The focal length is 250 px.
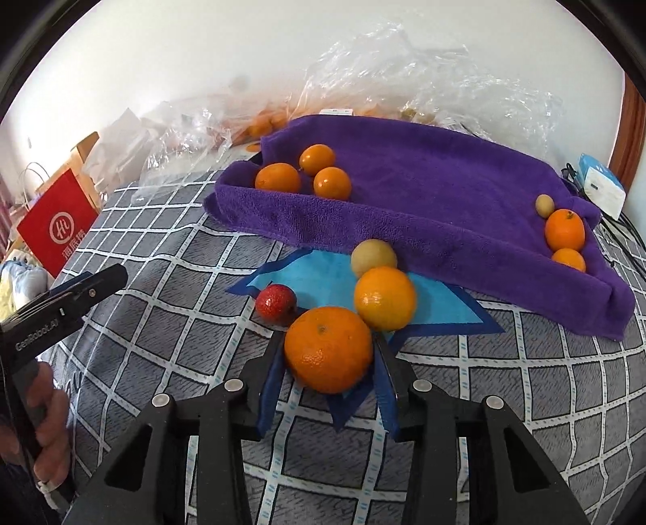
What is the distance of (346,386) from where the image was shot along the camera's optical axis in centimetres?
9.8

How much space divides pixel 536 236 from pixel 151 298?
1.042 ft

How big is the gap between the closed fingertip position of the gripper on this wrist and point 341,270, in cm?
5.1

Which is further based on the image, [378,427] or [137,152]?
[137,152]

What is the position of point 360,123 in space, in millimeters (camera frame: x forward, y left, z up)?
(274, -41, 192)

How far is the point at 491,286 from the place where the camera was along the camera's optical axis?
0.434 ft

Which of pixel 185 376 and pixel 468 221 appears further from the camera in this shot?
pixel 468 221

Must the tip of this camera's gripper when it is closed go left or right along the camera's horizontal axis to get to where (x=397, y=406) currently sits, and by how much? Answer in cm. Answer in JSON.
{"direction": "right", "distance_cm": 2.1}

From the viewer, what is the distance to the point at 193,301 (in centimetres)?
15.3

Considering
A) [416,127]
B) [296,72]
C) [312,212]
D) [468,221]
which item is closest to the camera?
[312,212]

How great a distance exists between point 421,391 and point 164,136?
0.439m

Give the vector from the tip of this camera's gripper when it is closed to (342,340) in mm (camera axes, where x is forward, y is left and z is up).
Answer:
(-30, -5, 10)

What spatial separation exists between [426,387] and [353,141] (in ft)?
0.947

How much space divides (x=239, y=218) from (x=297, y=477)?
183 mm

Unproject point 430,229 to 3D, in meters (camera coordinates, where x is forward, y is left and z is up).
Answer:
(0.131, -0.058, 0.026)

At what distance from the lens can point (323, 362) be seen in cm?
9.5

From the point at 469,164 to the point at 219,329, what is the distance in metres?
0.303

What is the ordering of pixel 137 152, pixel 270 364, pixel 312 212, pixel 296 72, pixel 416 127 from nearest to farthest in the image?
1. pixel 270 364
2. pixel 312 212
3. pixel 416 127
4. pixel 296 72
5. pixel 137 152

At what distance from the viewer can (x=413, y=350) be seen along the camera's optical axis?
124 millimetres

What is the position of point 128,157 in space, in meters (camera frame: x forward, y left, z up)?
(0.366, 0.434, 0.256)

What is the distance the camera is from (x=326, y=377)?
9.5cm

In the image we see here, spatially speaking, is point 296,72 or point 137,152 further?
point 137,152

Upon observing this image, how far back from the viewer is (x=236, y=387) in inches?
2.92

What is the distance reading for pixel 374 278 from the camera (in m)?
0.123

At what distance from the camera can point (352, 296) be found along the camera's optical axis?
5.82 inches

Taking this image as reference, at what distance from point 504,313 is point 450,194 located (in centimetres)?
12.4

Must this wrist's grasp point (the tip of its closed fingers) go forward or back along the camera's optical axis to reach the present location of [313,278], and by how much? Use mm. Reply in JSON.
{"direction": "forward", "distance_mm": 29}
